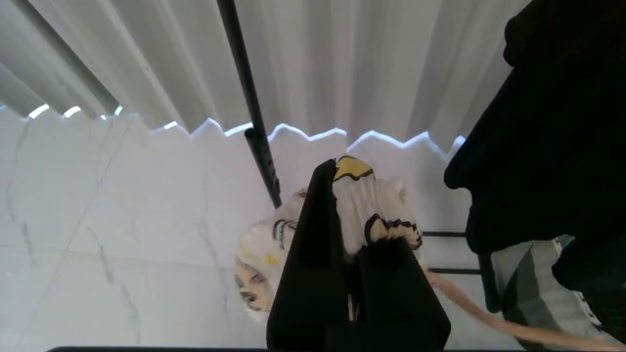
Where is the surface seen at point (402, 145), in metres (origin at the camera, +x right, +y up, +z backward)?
(0.417, 0.146, -1.458)

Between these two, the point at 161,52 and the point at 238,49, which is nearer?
the point at 238,49

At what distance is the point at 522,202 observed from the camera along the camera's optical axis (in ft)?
2.29

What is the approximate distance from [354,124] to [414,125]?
10.62 inches

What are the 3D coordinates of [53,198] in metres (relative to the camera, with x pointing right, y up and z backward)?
(-1.140, -0.093, -1.385)

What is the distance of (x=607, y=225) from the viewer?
0.53 metres

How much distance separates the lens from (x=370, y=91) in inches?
51.73

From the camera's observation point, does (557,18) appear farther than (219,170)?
No

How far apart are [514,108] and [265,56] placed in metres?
0.90

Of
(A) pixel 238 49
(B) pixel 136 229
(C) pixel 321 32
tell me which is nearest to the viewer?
(A) pixel 238 49

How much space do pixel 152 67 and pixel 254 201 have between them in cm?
67.4

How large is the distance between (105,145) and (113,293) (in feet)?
2.35

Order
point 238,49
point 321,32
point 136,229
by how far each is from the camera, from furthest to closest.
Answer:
point 136,229, point 321,32, point 238,49

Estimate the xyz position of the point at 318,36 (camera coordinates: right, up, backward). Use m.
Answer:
(0.024, 0.493, -1.114)

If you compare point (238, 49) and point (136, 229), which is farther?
point (136, 229)

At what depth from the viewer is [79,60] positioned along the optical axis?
134.6 cm

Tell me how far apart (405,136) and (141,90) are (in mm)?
1200

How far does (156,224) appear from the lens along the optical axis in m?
1.31

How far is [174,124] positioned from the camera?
5.085ft

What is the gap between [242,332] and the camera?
1.10 metres

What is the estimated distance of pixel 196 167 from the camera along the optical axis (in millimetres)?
1432

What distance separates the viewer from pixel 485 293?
111.9 cm

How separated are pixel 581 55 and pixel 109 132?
1.75m
